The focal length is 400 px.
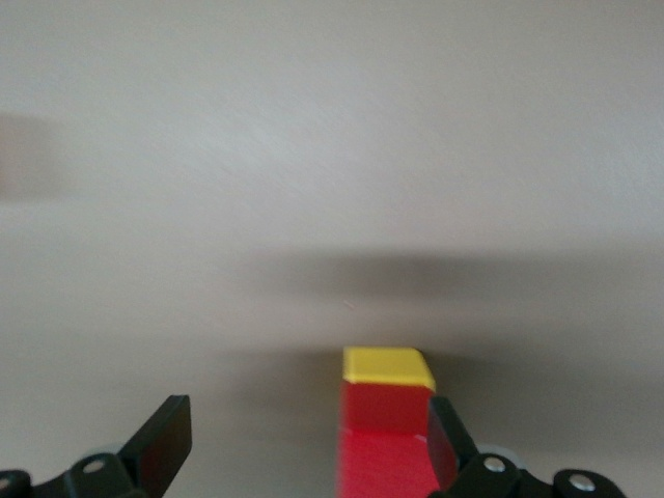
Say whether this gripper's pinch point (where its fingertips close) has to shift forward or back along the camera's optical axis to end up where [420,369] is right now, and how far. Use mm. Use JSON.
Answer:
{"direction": "forward", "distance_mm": 79}

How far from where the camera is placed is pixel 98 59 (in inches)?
10.07

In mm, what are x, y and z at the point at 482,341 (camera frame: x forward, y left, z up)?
(276, -102, -61)

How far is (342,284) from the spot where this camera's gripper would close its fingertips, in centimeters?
11.7

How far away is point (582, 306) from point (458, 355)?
90 millimetres

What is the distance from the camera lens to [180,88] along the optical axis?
258 mm

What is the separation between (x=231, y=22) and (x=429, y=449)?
26.1cm

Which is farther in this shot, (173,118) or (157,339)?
(157,339)

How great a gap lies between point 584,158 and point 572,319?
4.22 inches

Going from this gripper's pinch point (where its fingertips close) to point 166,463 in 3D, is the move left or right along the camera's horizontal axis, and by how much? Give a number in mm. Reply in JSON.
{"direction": "left", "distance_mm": 44}

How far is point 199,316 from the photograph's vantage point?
27.8 cm

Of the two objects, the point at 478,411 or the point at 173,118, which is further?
the point at 478,411

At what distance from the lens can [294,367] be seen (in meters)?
0.282

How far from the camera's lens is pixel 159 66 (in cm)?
25.6

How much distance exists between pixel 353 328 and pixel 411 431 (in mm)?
86

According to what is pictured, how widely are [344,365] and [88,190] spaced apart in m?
0.206

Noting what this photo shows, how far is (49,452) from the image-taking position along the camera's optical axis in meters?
0.294

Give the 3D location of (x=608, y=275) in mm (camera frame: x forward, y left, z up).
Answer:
(268, -183, -15)

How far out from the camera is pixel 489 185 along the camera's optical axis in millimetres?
261

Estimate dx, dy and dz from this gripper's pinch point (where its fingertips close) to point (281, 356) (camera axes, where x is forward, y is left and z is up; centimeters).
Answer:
(11.7, 2.7, -1.0)

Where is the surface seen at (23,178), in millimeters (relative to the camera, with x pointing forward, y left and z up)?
(267, 209, 50)

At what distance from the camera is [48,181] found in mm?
267

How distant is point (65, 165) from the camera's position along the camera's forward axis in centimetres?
26.5

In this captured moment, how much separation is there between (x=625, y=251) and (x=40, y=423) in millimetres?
427
